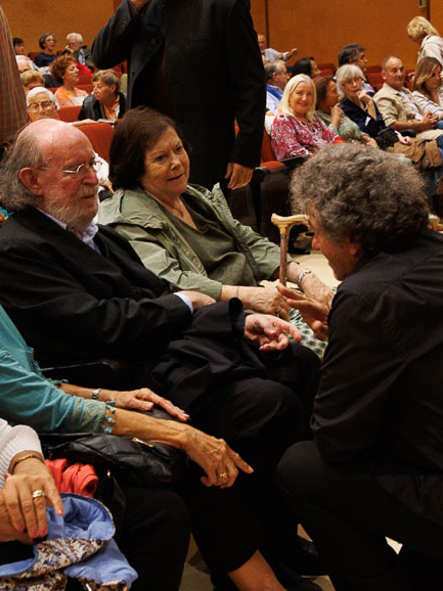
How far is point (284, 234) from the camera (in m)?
2.691
